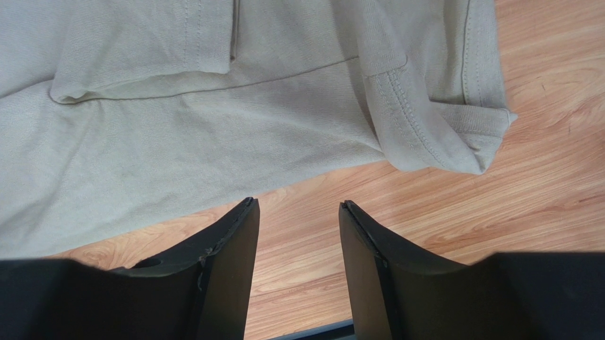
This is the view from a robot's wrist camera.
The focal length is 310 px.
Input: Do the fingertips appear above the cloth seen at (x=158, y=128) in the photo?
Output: No.
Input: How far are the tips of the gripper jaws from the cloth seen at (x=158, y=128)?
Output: Around 10.6 cm to the cloth seen at (x=158, y=128).
